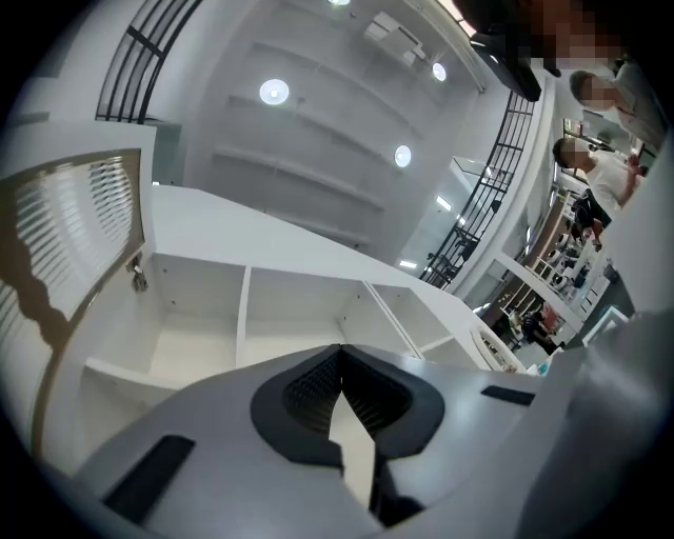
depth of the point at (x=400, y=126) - 3.2 m
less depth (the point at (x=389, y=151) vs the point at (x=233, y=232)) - the point at (x=233, y=232)
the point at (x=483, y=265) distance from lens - 2.9 m
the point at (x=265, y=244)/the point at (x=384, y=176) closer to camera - the point at (x=265, y=244)
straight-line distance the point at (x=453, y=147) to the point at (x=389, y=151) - 2.3 m
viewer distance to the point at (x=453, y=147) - 3.6 m
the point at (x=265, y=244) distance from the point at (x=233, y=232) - 0.3 m
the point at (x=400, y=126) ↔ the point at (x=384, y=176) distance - 1.4 m
